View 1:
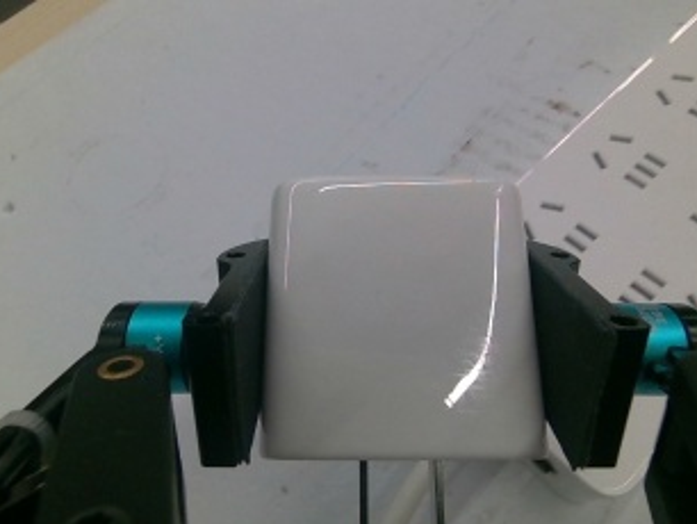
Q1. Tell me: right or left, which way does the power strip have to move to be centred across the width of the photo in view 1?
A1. Left

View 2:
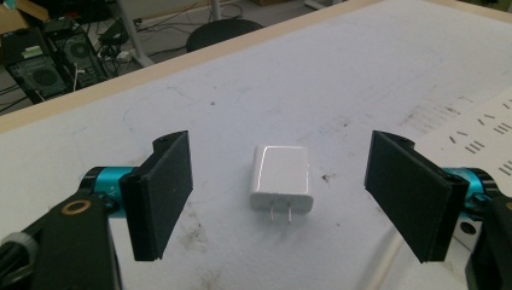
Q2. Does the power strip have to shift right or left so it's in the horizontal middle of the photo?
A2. Left

